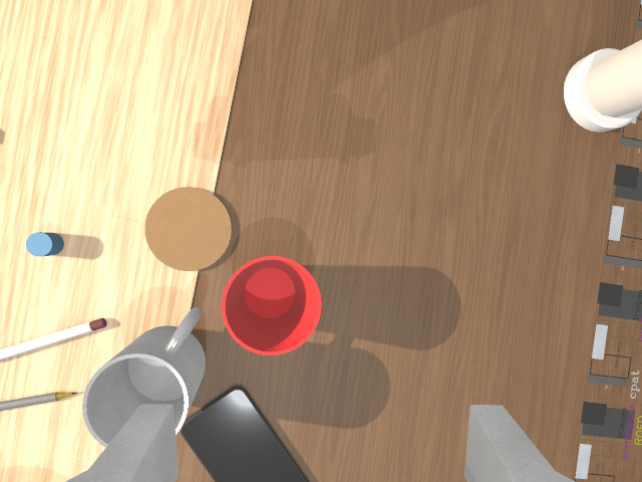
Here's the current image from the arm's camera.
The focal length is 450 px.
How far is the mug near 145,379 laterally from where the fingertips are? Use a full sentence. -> The off-center distance of the mug near 145,379 from the gripper centerline is 17.8 centimetres left.
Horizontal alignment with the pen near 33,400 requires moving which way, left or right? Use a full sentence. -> In the photo, the pen near 33,400 is found to the left of the gripper.
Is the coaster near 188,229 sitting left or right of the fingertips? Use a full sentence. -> Relative to my fingers, the coaster near 188,229 is on my left.
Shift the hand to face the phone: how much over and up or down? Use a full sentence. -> Aligning the claw with the phone in the gripper's own frame takes 8.5 centimetres left and 22.2 centimetres down.
